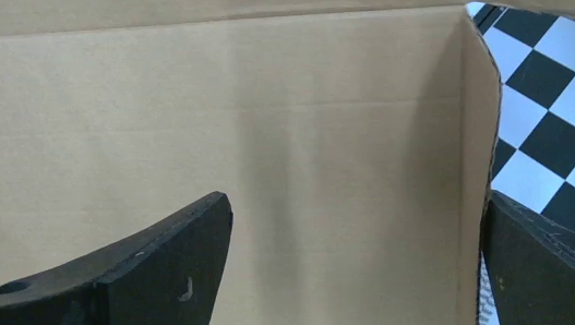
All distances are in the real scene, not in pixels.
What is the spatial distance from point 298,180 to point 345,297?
0.205 feet

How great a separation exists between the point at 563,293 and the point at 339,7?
109 mm

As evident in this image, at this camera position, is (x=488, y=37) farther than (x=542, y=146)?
Yes

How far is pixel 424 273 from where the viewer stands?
7.83 inches

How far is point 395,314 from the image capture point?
0.214 m

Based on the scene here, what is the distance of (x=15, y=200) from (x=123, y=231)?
0.051 m

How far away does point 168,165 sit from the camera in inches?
8.09

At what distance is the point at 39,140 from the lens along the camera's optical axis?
0.218 m

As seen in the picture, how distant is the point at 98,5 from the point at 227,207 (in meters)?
0.093

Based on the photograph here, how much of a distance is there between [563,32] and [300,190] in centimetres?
24.9

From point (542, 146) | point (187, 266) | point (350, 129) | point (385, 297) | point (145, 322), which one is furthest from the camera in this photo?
point (542, 146)

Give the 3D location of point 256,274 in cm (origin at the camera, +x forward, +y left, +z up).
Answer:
(21.5, 1.3, -4.9)

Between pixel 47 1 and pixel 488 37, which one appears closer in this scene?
pixel 47 1

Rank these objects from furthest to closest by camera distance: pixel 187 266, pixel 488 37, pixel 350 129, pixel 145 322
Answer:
pixel 488 37
pixel 350 129
pixel 187 266
pixel 145 322

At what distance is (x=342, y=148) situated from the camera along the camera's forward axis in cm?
18.0

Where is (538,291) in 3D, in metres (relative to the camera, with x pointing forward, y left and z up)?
(0.096, -0.054, -0.028)

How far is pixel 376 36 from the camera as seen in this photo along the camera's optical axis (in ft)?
0.508

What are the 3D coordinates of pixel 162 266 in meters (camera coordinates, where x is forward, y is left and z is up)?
(0.105, 0.026, -0.022)

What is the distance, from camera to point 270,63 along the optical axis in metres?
0.171

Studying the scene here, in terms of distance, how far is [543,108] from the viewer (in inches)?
11.72

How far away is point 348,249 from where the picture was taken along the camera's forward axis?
20.1 cm

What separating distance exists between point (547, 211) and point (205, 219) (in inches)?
9.22

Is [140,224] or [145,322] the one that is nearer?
[145,322]
